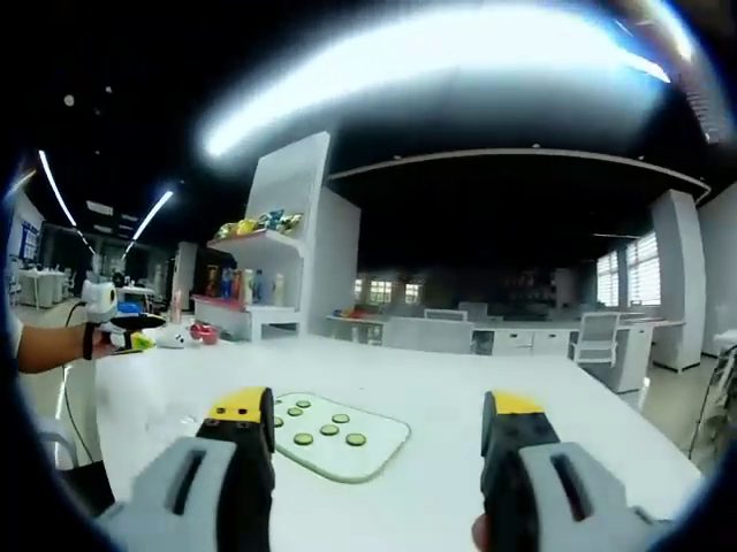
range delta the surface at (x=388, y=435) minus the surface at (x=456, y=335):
-747 millimetres
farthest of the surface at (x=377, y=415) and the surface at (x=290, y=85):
the surface at (x=290, y=85)
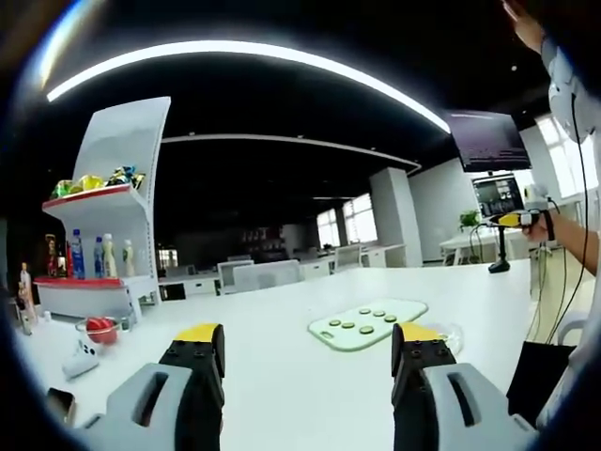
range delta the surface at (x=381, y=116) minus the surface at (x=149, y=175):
1923 millimetres
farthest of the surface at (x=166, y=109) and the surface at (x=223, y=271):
the surface at (x=223, y=271)
